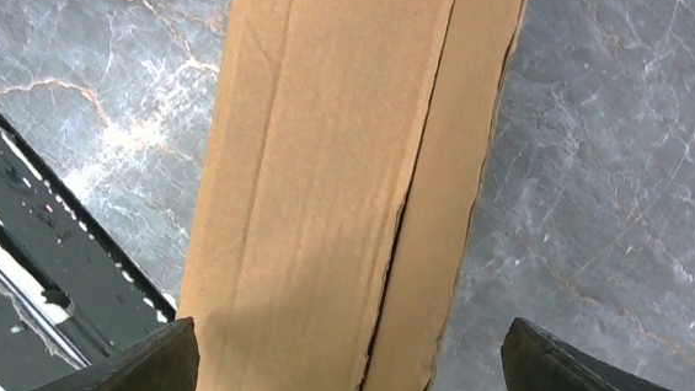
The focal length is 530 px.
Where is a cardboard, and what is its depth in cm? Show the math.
Location: (367, 54)
Edge pixels: (190, 239), (454, 286)
Apparent size = √((454 − 190)² + (286 − 239)²) = 268 px
True size ≈ 7.6 cm
Depth = focal length × true size ÷ apparent size = 530 × 7.6 ÷ 268 = 15.0 cm
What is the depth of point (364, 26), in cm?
13.9
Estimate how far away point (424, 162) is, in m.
0.142
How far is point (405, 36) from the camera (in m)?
0.138
